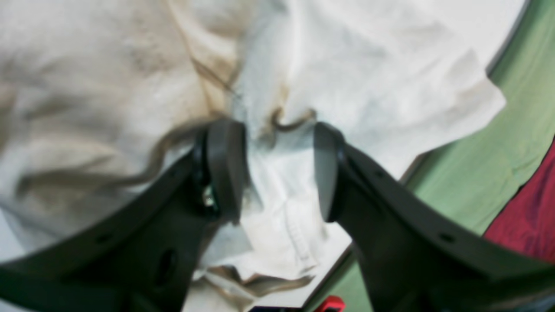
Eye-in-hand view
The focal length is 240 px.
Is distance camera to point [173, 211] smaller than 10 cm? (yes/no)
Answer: Yes.
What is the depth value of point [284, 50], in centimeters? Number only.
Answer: 10
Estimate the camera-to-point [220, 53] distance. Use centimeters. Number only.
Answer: 10
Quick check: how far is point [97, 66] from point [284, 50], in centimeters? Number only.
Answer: 7
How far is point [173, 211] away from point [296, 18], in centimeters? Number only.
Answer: 9
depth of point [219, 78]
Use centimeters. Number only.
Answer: 10
